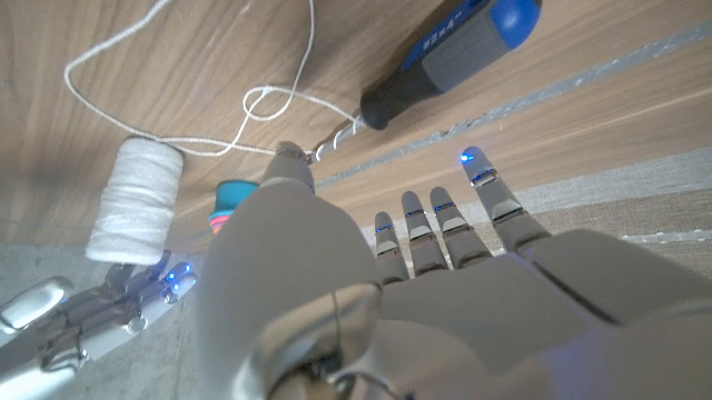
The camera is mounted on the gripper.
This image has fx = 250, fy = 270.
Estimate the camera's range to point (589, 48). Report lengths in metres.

about 0.165 metres

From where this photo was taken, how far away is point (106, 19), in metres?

about 0.128 metres

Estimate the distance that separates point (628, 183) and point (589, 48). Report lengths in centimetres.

about 29.0 centimetres

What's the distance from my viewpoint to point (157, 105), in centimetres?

about 18.6 centimetres

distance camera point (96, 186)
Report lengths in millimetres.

about 308 millimetres

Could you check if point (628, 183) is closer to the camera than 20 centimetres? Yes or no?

no

